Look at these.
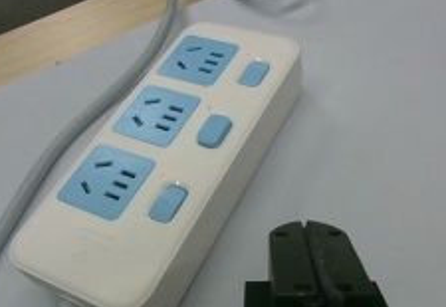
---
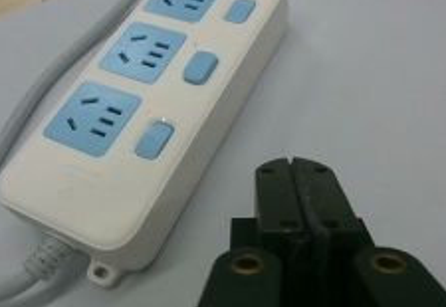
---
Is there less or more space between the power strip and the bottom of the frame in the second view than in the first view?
more

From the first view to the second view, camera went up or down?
down

